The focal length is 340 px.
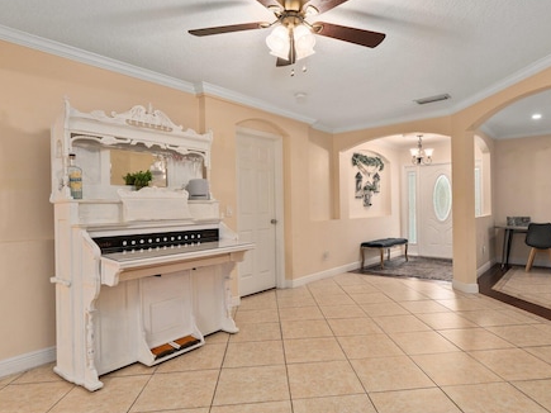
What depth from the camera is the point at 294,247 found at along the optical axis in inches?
193

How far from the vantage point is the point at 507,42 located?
264cm

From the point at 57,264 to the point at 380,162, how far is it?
6.16 meters

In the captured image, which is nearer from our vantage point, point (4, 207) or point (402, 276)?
point (4, 207)

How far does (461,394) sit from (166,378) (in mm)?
1957

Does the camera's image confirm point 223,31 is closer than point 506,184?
Yes

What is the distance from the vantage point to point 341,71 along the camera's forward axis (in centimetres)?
331

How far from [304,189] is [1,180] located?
3.42 metres

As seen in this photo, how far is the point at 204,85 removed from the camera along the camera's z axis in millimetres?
3703

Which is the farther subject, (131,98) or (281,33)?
(131,98)

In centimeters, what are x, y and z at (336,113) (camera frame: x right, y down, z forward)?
(89, -133, 481)

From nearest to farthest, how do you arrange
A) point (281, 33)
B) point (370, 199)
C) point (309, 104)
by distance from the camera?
point (281, 33)
point (309, 104)
point (370, 199)

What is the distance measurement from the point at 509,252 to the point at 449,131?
3219mm

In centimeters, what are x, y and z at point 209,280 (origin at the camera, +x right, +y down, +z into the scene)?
(-60, 70, 329)

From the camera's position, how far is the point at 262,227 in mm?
4765

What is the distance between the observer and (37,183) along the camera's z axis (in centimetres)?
280

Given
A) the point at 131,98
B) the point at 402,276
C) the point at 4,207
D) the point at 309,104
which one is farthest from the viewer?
the point at 402,276

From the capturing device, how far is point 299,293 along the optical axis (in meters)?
4.62

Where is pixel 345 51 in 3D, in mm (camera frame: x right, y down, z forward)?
(605, -1320, 2862)

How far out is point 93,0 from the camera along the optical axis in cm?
229

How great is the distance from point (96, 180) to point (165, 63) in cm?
123

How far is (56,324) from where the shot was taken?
2.73 meters

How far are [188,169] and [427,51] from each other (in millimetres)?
2433
